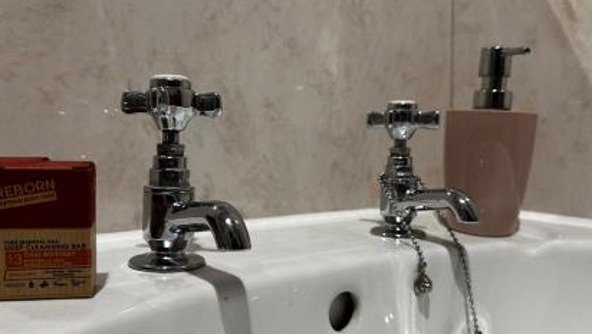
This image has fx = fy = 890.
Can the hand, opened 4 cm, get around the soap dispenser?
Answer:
no
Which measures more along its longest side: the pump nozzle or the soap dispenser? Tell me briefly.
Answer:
The soap dispenser.
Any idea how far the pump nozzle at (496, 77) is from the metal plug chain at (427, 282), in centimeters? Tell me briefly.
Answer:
Roughly 19.7 cm.
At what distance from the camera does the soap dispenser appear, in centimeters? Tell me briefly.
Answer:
The depth is 76.6 cm.
